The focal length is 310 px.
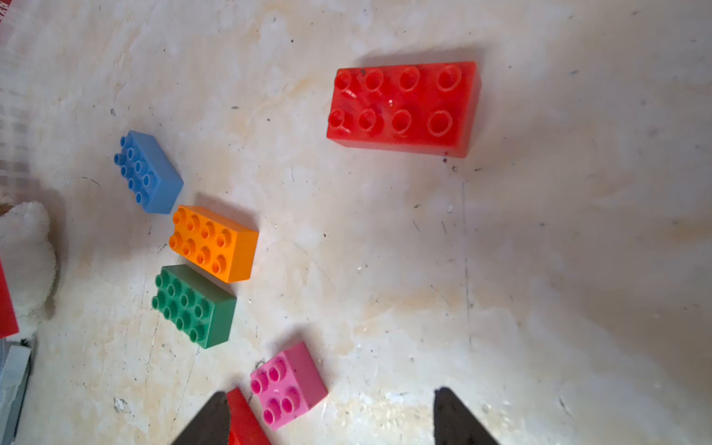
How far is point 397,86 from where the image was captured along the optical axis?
0.146m

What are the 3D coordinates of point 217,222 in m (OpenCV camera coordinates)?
(-0.092, 0.000, 0.199)

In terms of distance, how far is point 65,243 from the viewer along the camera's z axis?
1.133 feet

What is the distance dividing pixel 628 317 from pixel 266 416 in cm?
17.0

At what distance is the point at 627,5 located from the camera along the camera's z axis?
12.9cm

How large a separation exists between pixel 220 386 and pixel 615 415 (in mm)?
222

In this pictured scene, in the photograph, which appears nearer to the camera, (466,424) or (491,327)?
(466,424)

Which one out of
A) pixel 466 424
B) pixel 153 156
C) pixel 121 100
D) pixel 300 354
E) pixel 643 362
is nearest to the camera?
pixel 466 424

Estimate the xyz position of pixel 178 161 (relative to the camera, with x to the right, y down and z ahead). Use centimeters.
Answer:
(-14.8, -4.8, 24.9)

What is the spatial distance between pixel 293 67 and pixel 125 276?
0.810ft

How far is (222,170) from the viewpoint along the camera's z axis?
0.224 meters

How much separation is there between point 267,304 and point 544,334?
15.0 centimetres

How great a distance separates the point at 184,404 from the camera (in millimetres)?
237

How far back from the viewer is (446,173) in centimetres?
15.4

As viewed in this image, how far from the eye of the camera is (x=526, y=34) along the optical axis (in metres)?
0.143

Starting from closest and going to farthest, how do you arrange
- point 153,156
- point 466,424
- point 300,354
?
point 466,424, point 300,354, point 153,156

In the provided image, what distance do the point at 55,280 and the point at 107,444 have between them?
8.01 inches

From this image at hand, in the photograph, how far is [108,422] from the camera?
0.291 metres

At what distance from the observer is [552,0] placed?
13.9cm

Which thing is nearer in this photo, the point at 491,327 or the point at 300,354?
the point at 491,327

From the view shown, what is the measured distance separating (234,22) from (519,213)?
0.220 m

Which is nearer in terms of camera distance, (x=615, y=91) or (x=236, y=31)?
(x=615, y=91)

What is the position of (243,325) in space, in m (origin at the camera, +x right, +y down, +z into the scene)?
(-0.080, 0.067, 0.210)
